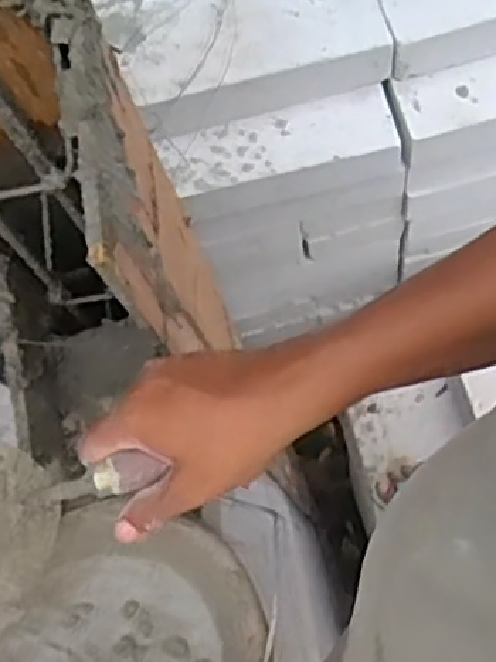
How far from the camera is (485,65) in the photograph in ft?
4.083

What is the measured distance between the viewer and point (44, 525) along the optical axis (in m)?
0.543

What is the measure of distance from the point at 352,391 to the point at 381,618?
12.2 centimetres

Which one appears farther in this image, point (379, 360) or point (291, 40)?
point (291, 40)

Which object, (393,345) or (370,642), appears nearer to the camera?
(370,642)

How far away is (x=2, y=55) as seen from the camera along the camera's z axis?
0.636 meters

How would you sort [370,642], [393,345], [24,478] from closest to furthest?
[370,642] → [393,345] → [24,478]

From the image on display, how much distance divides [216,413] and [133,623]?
188 mm

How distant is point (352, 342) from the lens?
466 millimetres

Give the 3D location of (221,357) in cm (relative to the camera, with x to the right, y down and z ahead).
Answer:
(-1.4, 1.4, 50.5)

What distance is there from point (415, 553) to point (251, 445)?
0.406ft

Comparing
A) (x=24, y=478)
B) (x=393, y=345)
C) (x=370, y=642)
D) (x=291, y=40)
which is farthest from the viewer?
(x=291, y=40)

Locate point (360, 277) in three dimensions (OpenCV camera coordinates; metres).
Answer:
(0.245, -0.119, 1.728)

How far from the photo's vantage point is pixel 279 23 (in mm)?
1203

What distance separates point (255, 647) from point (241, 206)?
2.940ft

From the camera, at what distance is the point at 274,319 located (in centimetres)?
186.8

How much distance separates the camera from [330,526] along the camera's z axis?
239.7 cm

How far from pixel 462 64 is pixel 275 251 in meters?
0.487

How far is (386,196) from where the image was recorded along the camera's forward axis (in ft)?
4.641

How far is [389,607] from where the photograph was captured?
0.401 meters

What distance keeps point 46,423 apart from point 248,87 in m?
0.703

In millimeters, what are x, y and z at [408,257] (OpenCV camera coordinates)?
(334, -155, 1647)
